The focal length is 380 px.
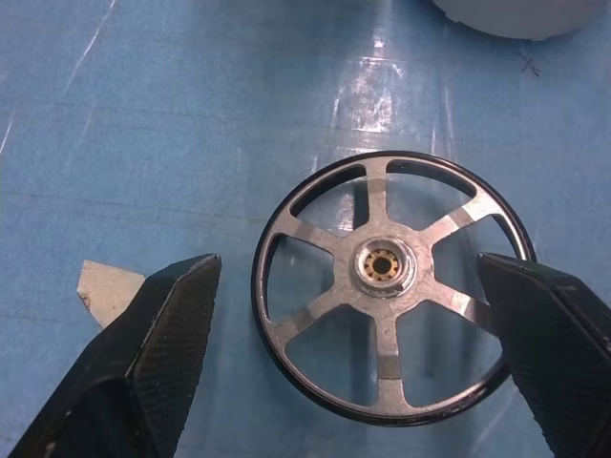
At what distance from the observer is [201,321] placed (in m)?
0.088

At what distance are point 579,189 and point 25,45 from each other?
0.245 metres

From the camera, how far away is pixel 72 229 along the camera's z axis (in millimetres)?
147

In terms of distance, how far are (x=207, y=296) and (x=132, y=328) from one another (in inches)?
1.12

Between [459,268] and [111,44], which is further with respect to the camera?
[111,44]

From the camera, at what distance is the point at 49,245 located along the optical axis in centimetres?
14.5

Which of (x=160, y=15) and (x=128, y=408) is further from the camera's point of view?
(x=160, y=15)

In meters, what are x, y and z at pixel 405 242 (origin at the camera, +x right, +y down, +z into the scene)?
(0.029, 0.002, 0.111)

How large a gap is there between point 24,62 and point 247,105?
0.104m

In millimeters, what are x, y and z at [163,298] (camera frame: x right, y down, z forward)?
(-28, 12, 71)

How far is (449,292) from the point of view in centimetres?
10.7

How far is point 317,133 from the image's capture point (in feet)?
0.502

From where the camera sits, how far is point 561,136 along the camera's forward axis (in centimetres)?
15.2

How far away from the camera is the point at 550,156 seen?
150 millimetres

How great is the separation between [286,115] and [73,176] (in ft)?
0.300

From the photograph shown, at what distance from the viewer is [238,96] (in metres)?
0.158

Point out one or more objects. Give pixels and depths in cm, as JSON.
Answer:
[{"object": "rotor", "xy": [390, 287], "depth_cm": 10.8}, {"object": "small white scrap", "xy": [108, 287], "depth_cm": 14.2}]

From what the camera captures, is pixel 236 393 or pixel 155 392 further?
pixel 236 393
